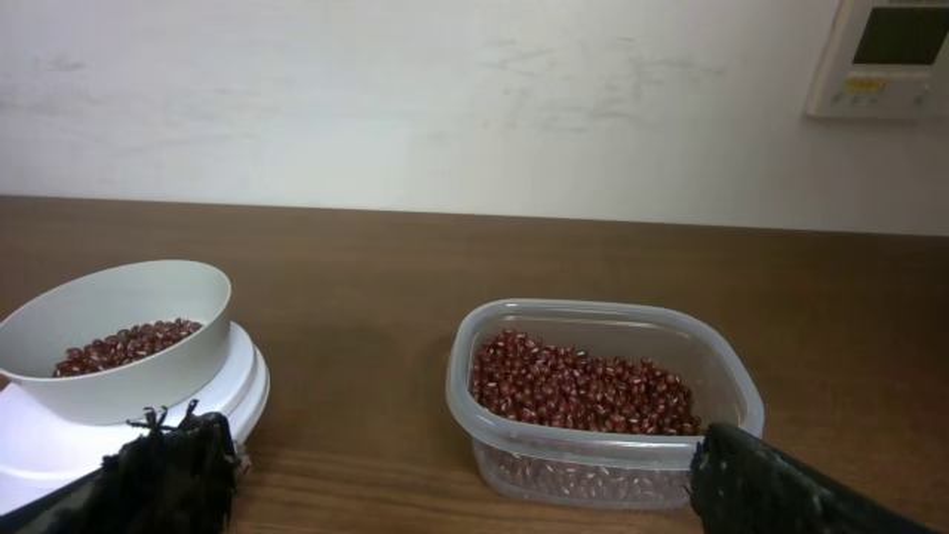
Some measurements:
| the bowl at (150, 291) horizontal offset from tool tip | 22 centimeters to the left |
| the bowl at (150, 291) along-axis offset from the jaw tips | 22 centimeters |
